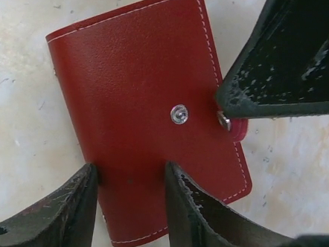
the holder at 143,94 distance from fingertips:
0.035 m
